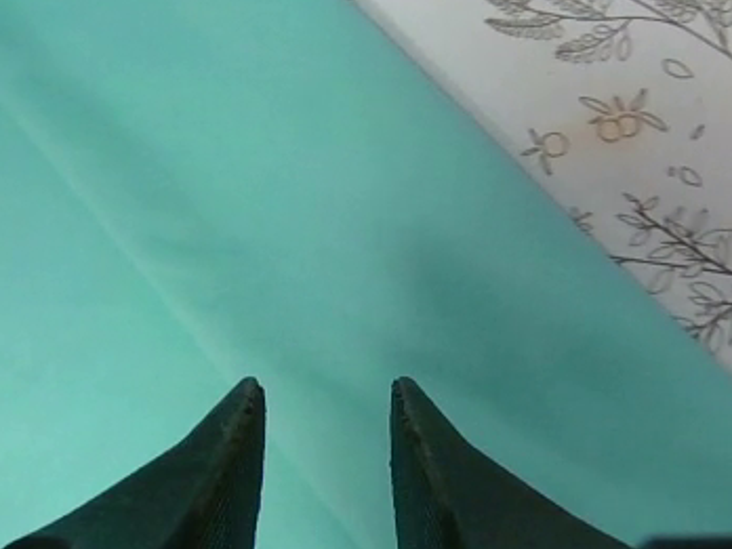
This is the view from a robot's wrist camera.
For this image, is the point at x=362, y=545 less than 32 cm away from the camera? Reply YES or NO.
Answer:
YES
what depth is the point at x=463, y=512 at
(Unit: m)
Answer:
approximately 0.086 m
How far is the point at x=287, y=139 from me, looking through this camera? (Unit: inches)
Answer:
approximately 8.5 in
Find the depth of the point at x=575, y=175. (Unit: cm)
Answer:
approximately 19.4 cm
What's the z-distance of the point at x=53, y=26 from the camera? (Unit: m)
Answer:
approximately 0.238 m
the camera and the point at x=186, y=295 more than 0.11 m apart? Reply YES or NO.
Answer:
YES
